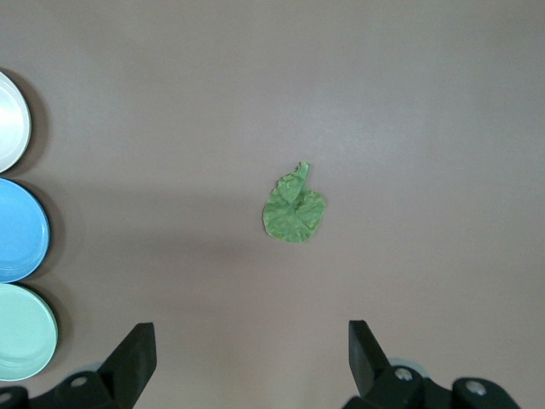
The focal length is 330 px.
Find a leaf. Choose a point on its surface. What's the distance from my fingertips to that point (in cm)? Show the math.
Where the fingertips would meet: at (252, 325), depth ~ 16.4 cm
Leaf: at (294, 209), depth ~ 59.3 cm
Ahead = object depth - fingertip depth = 59.3 - 16.4 = 42.9 cm
Right of the fingertips ~ 4.6 cm
Down from the fingertips ~ -5.4 cm
Straight-line distance = sqrt(ahead**2 + right**2 + down**2) = sqrt(42.9**2 + 4.6**2 + (-5.4)**2) = 43.5 cm
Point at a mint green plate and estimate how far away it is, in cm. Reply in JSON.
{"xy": [29, 334], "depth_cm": 63.5}
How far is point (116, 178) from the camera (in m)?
0.601
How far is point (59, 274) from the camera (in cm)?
63.4
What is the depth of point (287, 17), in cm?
54.5
